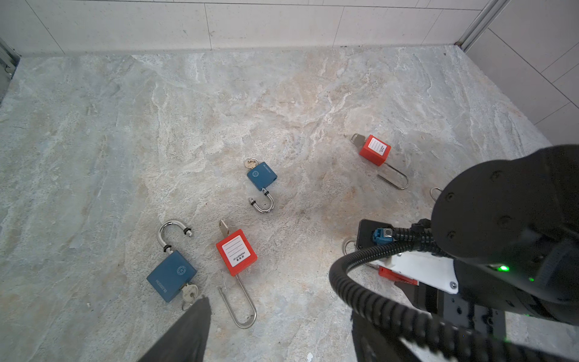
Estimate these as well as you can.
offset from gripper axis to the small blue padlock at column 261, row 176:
left by 0.025 meters and down by 0.039 meters
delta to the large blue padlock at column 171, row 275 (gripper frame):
left by 0.131 meters, down by 0.111 meters and forward by 0.121 meters
